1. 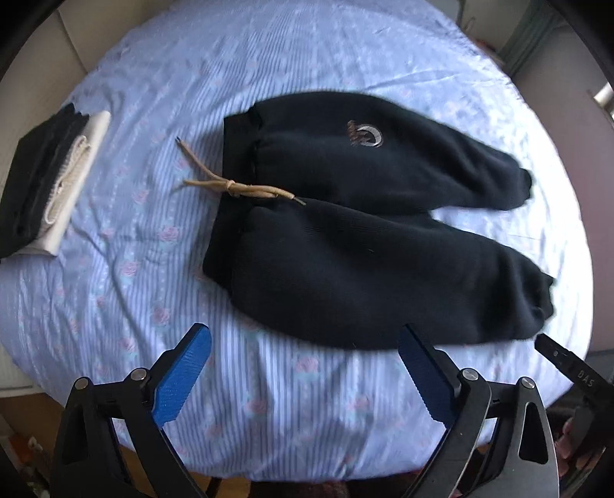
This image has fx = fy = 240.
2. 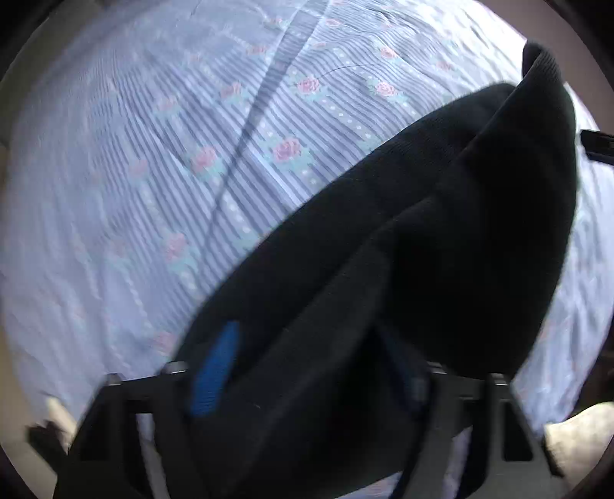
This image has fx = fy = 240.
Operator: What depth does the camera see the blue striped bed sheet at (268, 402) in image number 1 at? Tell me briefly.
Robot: Depth: 196 millimeters.
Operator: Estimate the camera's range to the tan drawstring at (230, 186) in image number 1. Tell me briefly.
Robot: About 205 millimeters from the camera.
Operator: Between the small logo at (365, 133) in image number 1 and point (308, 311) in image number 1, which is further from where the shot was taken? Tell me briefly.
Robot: I'd go with the small logo at (365, 133) in image number 1.
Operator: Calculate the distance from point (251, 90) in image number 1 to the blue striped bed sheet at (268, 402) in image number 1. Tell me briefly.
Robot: Best guess: 386 millimeters.
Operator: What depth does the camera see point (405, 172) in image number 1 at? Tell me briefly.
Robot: Looks like 236 millimeters.
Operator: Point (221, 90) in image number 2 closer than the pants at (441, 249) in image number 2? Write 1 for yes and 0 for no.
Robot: 0
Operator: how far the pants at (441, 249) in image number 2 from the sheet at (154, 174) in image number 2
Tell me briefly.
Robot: 208 millimeters
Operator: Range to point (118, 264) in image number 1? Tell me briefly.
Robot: 212 millimeters or so.
